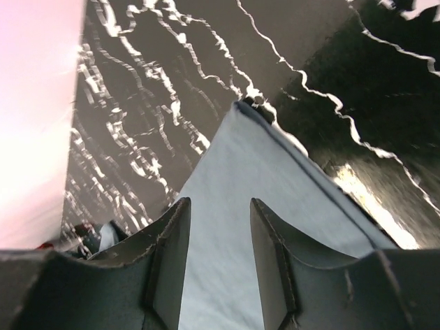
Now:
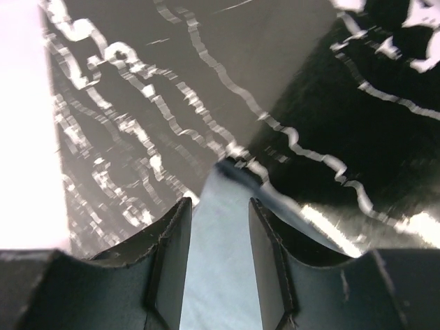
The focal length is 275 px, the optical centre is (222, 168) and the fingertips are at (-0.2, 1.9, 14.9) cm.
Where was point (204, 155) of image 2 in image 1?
[223, 98]
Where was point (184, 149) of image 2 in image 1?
[205, 94]
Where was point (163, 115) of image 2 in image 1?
[193, 59]
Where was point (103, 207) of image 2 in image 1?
[110, 160]
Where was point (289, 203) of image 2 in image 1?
[291, 139]
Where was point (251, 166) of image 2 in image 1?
[263, 107]
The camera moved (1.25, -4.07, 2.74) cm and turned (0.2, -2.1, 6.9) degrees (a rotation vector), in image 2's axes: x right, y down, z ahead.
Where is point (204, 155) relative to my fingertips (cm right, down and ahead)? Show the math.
Match in image 1: (223, 98)
Lens distortion: small
With the camera's turn undone = (223, 98) rotated by (-0.2, 2.1, -6.9) degrees = (225, 99)
Shift in y = 99 − 155 = -56 px
Pixels from centre = 99 − 168 = -69 px
Depth = (focal length × move down − pixels from centre × move ahead) ÷ shift = (275 × (-4.07) − (-69) × 2.74) ÷ (-56) = (-1119.25 − (-189.06)) ÷ (-56) = -930.19 ÷ (-56) = 16.6 cm
Right of the camera = (x − centre x) × depth ÷ focal length = (204 − 222) × 16.6 ÷ 275 = -1.1 cm
Down from the camera = (y − centre y) × depth ÷ focal length = (155 − 168) × 16.6 ÷ 275 = -0.8 cm
From the fingertips = (right, down, depth) − fingertips = (-1.1, -0.8, 16.6) − (-0.2, 1.9, 14.9) = (-0.9, -2.7, 1.7) cm
Between the fingers? no
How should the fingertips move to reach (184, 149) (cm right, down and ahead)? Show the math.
Match in image 1: (205, 94)
Lens distortion: small
With the camera's turn undone = (205, 94) rotated by (-0.2, 2.1, -6.9) degrees = (206, 97)
Shift in y = 97 − 149 = -52 px
Pixels from centre = 97 − 168 = -71 px
Depth = (focal length × move down − pixels from centre × move ahead) ÷ shift = (275 × (-4.07) − (-71) × 2.74) ÷ (-52) = (-1119.25 − (-194.54)) ÷ (-52) = -924.71 ÷ (-52) = 17.8 cm
Right of the camera = (x − centre x) × depth ÷ focal length = (184 − 222) × 17.8 ÷ 275 = -2.5 cm
Down from the camera = (y − centre y) × depth ÷ focal length = (149 − 168) × 17.8 ÷ 275 = -1.2 cm
From the fingertips = (right, down, depth) − fingertips = (-2.5, -1.2, 17.8) − (-0.2, 1.9, 14.9) = (-2.3, -3.1, 2.9) cm
Between the fingers? no
